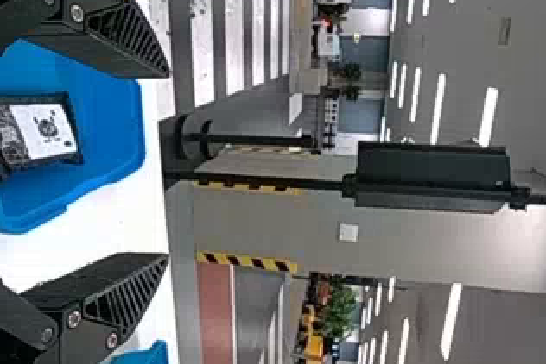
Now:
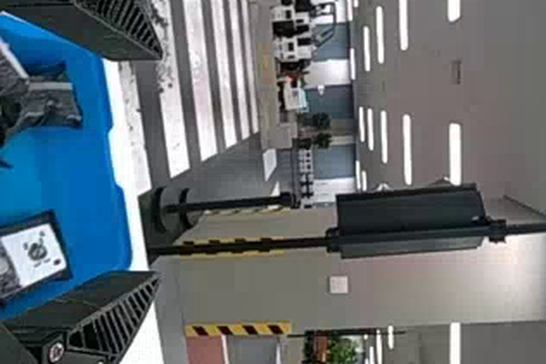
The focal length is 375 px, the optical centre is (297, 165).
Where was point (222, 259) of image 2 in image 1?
[238, 192]
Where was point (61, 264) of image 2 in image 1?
[72, 147]
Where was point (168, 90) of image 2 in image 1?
[200, 16]
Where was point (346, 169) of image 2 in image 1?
[371, 125]
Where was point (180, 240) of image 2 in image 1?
[199, 169]
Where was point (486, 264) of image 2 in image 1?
[500, 231]
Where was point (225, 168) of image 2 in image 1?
[250, 105]
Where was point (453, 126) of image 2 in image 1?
[490, 91]
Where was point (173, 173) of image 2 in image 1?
[198, 103]
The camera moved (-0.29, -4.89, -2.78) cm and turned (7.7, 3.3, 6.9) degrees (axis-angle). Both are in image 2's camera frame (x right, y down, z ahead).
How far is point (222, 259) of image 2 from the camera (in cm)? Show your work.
Match in image 1: (238, 192)
Lens distortion: small
Without the rotation = (238, 192) rotated by (-7.7, -3.3, -6.9) degrees = (221, 252)
Disparity in y = 252 − 259 = -7 px, too small to triangulate
Estimated depth ≈ 265.2 cm
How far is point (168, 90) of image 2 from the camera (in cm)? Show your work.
Match in image 1: (200, 16)
Lens distortion: small
Without the rotation = (200, 16) rotated by (-7.7, -3.3, -6.9) degrees = (167, 83)
Disparity in y = 83 − 90 = -7 px, too small to triangulate
Estimated depth ≈ 279.1 cm
